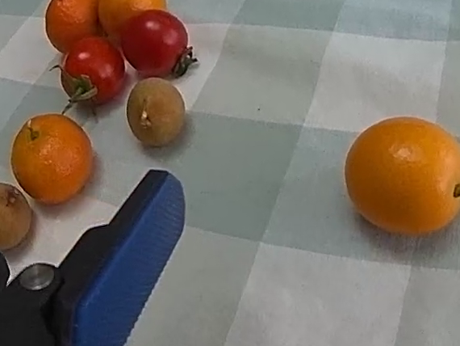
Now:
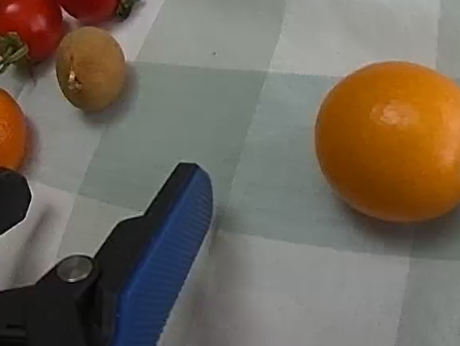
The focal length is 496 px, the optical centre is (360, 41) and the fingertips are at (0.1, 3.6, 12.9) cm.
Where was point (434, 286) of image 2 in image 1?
[429, 288]
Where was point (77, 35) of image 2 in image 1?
[148, 83]
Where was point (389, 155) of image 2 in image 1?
[401, 179]
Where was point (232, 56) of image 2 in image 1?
[273, 112]
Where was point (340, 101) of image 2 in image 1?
[366, 142]
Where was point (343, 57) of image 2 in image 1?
[363, 117]
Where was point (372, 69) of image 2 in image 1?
[389, 121]
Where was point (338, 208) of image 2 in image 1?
[356, 228]
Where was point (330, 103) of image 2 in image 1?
[358, 144]
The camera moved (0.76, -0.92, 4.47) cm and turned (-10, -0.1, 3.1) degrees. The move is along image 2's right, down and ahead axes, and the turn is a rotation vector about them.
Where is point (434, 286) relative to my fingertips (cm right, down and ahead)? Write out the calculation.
In image 1: (429, 288)
Lens distortion: noticeable, but triangulation still works here
Without the rotation = (429, 288) rotated by (10, 0.1, -3.1) degrees = (435, 184)
Disparity in y = 184 - 286 = -102 px
Pixels from centre = 184 - 41 = 143 px
Depth = (focal length × move down - pixels from centre × move ahead) / disparity = (496 × (-0.92) - 143 × 4.47) / (-102) = (-456.32 - 639.21) / (-102) = -1095.53 / (-102) = 10.7 cm
Right of the camera ≈ 1.8 cm
Down from the camera ≈ 5.8 cm
Offset = (right, down, depth) - fingertips = (1.8, 5.8, 10.7) - (0.1, 3.6, 12.9) = (1.7, 2.2, -2.2) cm
Between the fingers? maybe
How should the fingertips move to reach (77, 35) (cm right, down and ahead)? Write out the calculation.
In image 1: (148, 83)
Lens distortion: too large to triangulate
Depth ≈ 14.7 cm
Right of the camera ≈ -9.5 cm
Down from the camera ≈ -0.2 cm
Offset = (right, down, depth) - fingertips = (-9.5, -0.2, 14.7) - (0.1, 3.6, 12.9) = (-9.6, -3.8, 1.8) cm
Between the fingers? no
